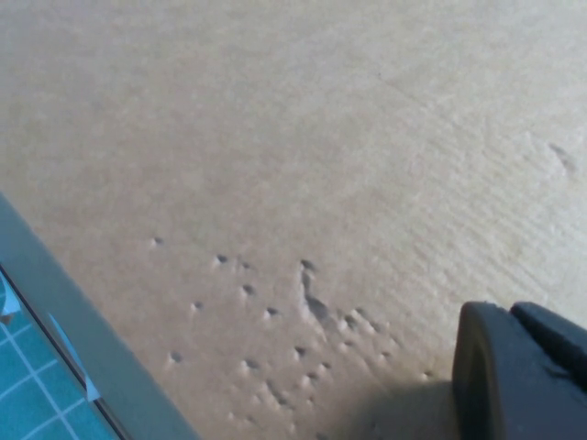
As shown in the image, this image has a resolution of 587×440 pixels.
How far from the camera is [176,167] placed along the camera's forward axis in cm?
14.7

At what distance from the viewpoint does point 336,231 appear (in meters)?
0.14

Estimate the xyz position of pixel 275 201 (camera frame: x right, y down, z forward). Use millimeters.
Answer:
(-3, -7, 141)

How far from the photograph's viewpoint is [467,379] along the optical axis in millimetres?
108

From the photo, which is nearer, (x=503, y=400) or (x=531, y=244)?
(x=503, y=400)

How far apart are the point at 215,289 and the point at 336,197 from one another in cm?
4.0

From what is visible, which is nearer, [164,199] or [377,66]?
[164,199]

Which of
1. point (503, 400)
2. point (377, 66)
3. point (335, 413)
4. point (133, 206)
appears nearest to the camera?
point (503, 400)

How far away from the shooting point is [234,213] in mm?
138

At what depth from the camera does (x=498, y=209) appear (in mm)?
144

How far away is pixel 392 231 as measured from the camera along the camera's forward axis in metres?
0.14

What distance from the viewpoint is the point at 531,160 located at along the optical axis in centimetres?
15.7

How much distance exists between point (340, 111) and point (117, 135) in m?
0.06

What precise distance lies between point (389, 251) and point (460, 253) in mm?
17

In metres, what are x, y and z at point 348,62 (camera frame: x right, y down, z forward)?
(0.019, -0.053, 0.180)

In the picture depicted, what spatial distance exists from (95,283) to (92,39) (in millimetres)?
92

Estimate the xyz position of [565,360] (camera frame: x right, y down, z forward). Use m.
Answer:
(0.045, 0.022, 0.091)

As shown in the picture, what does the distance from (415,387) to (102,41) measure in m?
0.14

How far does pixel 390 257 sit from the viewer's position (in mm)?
132

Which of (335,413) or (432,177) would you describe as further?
(432,177)

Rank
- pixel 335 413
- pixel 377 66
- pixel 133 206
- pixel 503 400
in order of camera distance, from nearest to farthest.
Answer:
pixel 503 400, pixel 335 413, pixel 133 206, pixel 377 66

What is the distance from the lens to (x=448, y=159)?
0.507 feet

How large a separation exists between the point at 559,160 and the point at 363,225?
63mm
